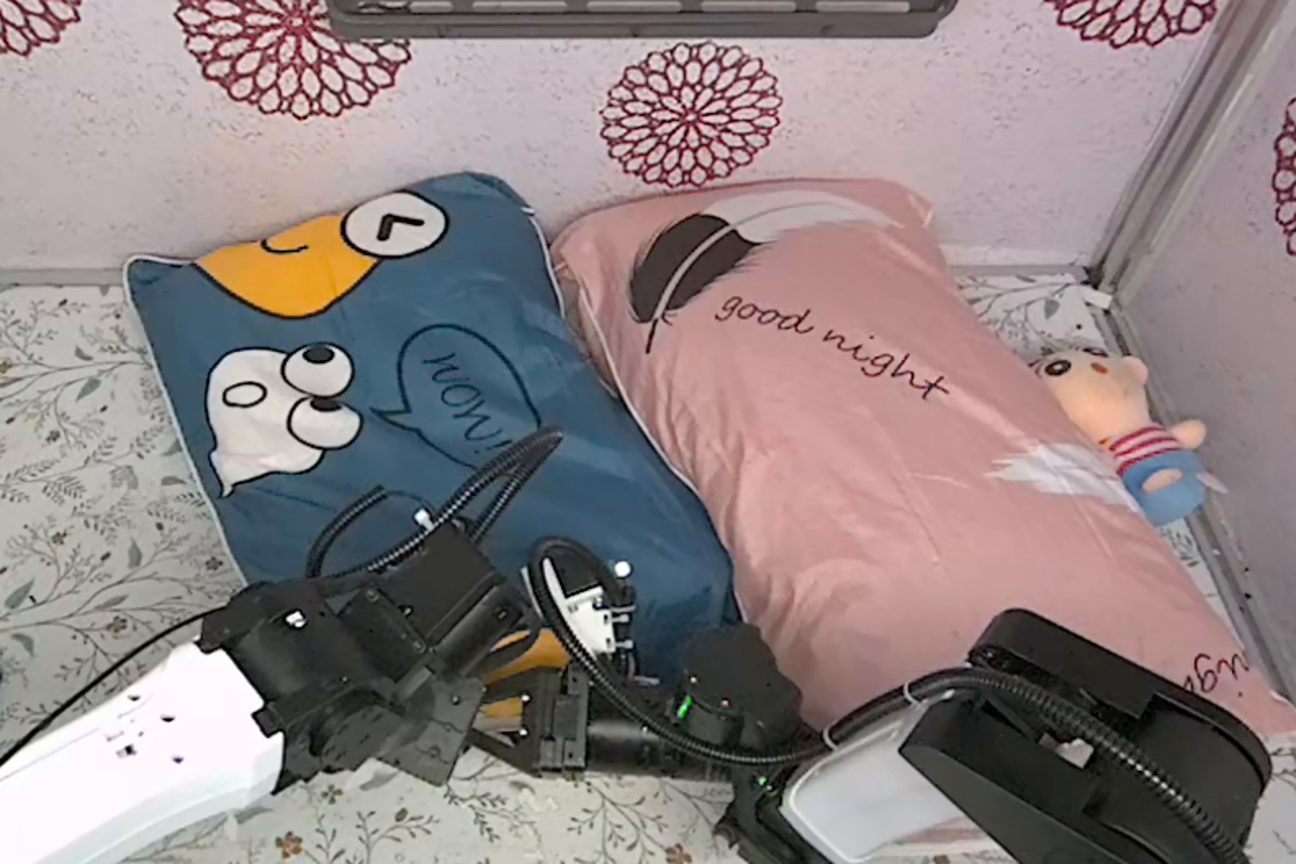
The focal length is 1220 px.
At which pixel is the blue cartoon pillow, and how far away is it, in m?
(333, 385), 1.067 m
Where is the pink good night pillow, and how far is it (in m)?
(882, 473), 0.912 m
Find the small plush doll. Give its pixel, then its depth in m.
(1161, 470), 0.981 m
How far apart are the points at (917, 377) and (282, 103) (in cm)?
61.2
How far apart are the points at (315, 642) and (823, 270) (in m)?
0.667
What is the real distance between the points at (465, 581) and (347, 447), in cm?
43.7
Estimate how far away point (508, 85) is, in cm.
112.6
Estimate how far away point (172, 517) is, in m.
1.056
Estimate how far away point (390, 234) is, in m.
1.133
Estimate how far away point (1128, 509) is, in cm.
91.6
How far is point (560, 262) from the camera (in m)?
1.182
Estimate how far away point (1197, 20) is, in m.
1.070
